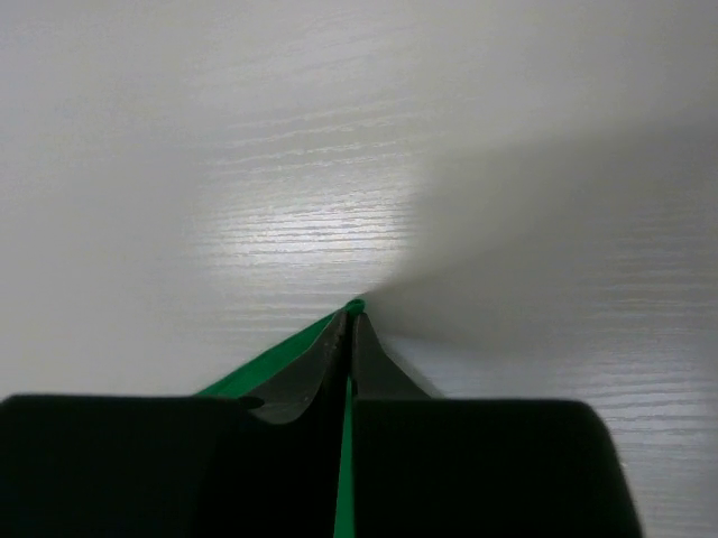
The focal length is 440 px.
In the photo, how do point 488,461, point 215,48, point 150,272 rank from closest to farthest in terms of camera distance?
1. point 488,461
2. point 215,48
3. point 150,272

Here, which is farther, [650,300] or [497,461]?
[650,300]

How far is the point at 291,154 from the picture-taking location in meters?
0.146

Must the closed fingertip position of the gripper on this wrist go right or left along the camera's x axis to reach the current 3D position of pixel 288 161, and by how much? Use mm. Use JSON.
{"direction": "left", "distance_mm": 21}

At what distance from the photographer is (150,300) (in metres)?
0.175

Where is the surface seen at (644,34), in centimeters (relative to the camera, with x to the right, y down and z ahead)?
(7.2, -6.0, 11.4)

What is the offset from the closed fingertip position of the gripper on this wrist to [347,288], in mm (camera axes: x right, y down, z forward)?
(-2, -11, 3)

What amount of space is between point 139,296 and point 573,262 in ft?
0.527

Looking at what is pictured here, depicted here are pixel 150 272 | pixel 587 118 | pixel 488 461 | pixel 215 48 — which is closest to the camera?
pixel 488 461

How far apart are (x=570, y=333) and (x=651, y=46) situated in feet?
0.271

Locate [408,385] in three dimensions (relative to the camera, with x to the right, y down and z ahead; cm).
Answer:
(0.8, 2.4, 8.8)

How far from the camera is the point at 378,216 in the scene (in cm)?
14.3

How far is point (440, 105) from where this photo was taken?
0.428ft

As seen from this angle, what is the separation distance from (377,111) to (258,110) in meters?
0.040

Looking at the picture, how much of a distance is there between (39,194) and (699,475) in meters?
0.259

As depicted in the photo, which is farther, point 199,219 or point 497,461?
point 199,219

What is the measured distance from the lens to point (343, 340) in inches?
4.76

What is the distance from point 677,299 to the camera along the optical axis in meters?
0.127

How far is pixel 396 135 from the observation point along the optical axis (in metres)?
0.136

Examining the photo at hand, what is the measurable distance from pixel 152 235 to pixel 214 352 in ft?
0.168

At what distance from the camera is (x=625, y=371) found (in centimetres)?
13.6

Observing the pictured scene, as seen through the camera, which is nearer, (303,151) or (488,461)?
(488,461)

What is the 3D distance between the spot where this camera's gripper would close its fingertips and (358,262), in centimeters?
2.0

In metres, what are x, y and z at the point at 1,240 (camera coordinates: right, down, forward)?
(-0.158, -0.011, 0.188)

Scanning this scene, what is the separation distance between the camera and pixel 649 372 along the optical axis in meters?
0.134

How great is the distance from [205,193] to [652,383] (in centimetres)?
16.0

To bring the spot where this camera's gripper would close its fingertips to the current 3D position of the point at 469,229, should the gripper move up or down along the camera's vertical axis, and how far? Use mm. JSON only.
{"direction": "up", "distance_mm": 30}
